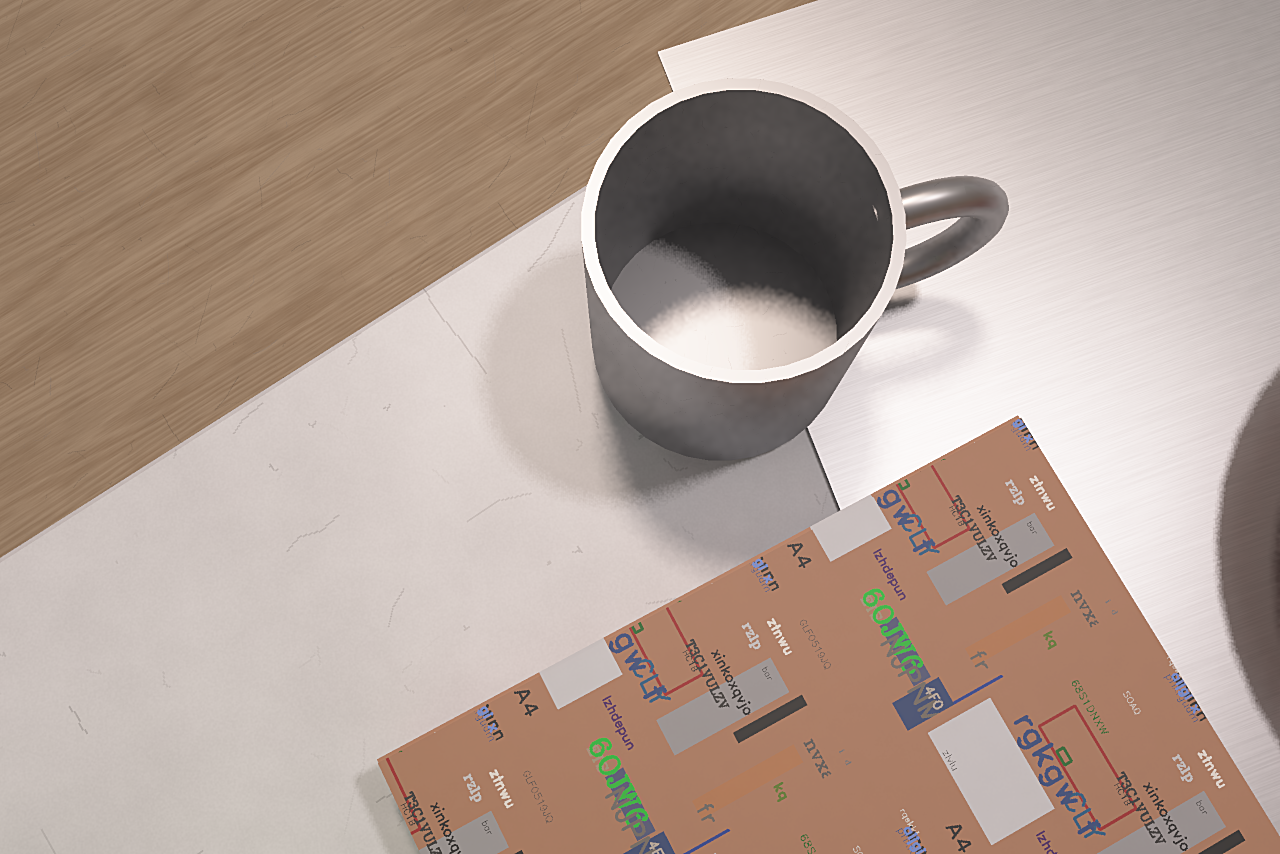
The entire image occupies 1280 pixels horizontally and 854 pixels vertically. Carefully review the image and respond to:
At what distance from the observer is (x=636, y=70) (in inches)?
42.05

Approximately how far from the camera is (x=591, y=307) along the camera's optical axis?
0.312 meters

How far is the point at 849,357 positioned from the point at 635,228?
0.278 feet

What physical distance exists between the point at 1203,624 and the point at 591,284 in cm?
20.1

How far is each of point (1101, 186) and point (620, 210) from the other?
156 millimetres

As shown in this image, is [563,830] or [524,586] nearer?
[563,830]

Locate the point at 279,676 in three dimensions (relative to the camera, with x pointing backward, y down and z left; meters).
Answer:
(-0.351, 0.069, 0.100)

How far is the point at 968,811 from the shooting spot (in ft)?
1.034

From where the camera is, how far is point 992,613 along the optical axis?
0.327m

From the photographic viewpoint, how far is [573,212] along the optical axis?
1.256ft

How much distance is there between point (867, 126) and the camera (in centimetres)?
38.8

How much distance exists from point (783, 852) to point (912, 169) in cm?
20.3

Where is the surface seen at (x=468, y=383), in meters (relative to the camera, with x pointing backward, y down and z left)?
(-0.370, -0.013, 0.050)

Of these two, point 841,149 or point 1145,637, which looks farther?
point 1145,637

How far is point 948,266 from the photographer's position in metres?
0.347

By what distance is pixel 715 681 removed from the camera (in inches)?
12.68

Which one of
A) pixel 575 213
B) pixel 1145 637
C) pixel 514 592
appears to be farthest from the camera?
pixel 575 213

